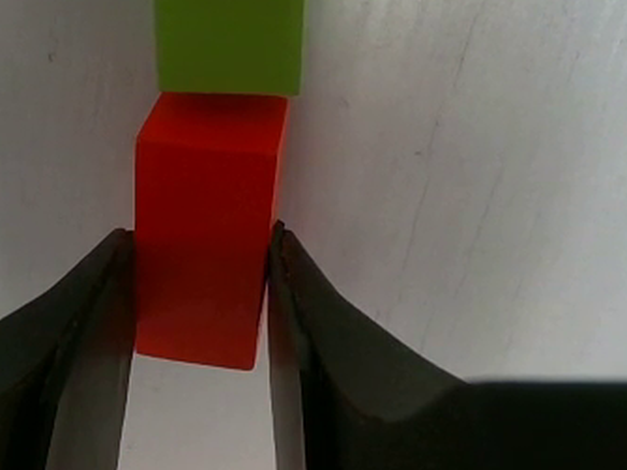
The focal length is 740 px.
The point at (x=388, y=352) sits 9cm from the camera.
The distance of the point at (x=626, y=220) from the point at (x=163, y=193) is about 10cm.
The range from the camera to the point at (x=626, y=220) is 17cm.
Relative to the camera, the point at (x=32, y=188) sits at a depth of 16cm.
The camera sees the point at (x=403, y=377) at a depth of 8cm.
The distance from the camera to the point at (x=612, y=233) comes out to 17cm.
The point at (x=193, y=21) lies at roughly 12cm from the camera.
